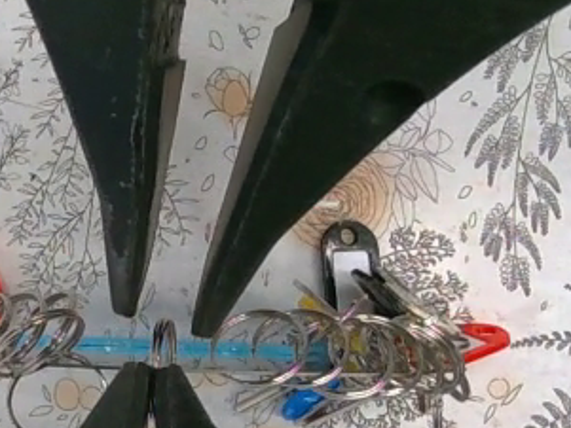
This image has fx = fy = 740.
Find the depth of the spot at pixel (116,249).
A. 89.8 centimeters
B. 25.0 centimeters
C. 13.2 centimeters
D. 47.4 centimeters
C
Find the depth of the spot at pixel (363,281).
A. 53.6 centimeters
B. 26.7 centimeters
B
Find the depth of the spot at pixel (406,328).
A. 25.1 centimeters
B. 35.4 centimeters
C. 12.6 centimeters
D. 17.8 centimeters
D
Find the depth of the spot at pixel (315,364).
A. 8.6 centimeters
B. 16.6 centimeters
B
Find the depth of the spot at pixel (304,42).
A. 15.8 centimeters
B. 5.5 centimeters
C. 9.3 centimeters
C
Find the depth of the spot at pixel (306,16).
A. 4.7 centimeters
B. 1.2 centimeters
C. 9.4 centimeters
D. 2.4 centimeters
C
